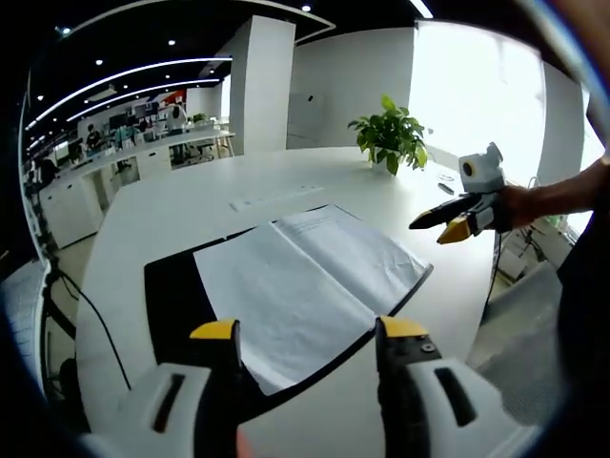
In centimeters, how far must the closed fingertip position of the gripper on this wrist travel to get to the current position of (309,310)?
15.8

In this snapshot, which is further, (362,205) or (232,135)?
(232,135)

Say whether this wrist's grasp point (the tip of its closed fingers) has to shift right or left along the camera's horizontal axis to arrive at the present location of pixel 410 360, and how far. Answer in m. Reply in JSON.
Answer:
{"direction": "right", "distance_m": 0.036}

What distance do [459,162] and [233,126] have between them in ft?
10.147

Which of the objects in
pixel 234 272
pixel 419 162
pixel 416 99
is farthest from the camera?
pixel 416 99

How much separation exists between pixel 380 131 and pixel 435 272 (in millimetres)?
695

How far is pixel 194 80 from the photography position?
4.598 metres

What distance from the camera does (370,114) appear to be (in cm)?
240.1

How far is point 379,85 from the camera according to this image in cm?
211.7

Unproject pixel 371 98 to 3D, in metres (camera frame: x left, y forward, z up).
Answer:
(-0.885, 2.283, 1.818)

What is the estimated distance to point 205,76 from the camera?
4.690 meters

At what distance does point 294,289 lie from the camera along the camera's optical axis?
0.961ft

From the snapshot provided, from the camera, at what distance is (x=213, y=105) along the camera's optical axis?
5430mm

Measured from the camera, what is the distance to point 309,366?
196 millimetres

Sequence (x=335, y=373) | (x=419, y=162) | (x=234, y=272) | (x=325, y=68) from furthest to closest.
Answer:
(x=325, y=68)
(x=419, y=162)
(x=234, y=272)
(x=335, y=373)

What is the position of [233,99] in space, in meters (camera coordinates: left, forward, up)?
(1.126, 2.422, 1.945)

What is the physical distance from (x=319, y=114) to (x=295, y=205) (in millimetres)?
3011

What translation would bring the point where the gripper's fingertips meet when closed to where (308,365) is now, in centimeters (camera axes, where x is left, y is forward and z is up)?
(0.3, 8.1, -10.2)

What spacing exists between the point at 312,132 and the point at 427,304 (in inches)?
136.83

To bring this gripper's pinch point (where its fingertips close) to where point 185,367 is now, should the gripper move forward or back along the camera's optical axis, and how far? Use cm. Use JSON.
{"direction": "back", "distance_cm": 6.2}

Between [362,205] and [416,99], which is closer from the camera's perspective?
[362,205]

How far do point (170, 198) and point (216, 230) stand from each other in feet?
0.955

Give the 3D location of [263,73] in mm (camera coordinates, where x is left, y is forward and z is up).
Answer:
(617, 2140, 2157)

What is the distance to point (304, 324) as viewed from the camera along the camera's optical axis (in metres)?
0.244

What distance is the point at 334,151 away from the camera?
127.4 centimetres

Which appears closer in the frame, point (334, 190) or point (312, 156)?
point (334, 190)

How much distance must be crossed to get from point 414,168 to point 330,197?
585 millimetres
